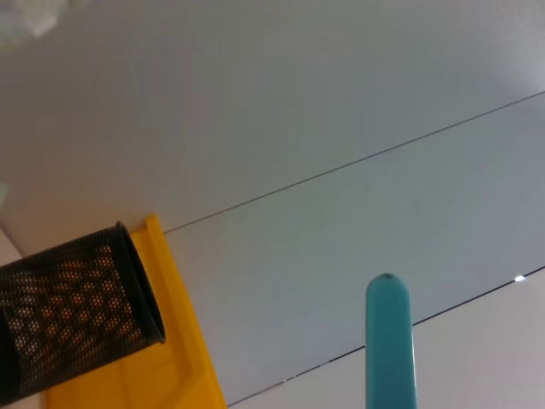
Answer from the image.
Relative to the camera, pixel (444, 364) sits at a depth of 0.818 m.
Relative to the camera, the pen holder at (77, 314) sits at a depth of 0.293 m.
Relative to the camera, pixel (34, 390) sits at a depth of 0.305 m.
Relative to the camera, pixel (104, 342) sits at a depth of 0.298 m.
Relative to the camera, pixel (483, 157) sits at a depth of 0.637 m.
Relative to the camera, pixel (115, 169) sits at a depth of 0.451 m.
